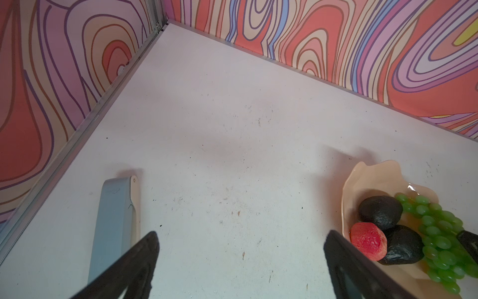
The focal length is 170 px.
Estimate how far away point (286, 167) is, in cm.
37.5
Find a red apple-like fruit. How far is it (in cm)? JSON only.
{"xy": [367, 237], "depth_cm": 29.4}
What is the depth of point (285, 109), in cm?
44.1
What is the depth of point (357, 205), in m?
0.363
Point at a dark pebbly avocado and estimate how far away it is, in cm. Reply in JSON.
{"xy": [381, 210], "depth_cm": 32.1}
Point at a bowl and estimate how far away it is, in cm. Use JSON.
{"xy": [379, 179], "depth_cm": 37.2}
